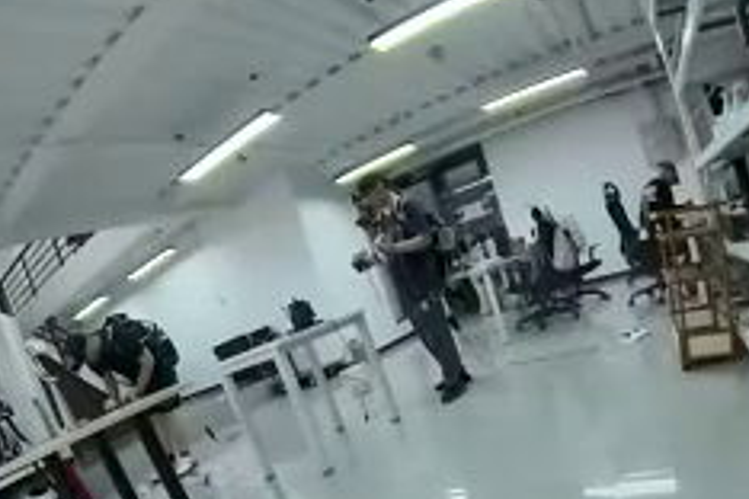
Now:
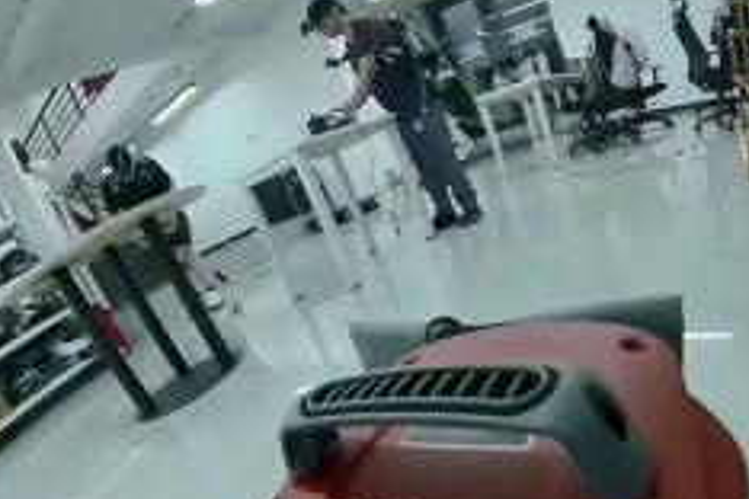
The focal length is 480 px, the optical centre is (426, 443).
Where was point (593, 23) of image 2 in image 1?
[536, 213]
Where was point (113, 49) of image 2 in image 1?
[101, 212]
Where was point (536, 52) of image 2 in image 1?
[485, 238]
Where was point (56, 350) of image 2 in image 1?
out of view
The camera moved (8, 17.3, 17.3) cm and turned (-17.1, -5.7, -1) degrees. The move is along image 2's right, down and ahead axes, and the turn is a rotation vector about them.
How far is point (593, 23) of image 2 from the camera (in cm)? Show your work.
Same point in image 1: (536, 213)
Lens distortion: too large to triangulate
Depth ≈ 326.2 cm
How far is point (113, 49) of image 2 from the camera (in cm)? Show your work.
Same point in image 1: (101, 212)
Lens distortion: too large to triangulate
Depth ≈ 341.0 cm
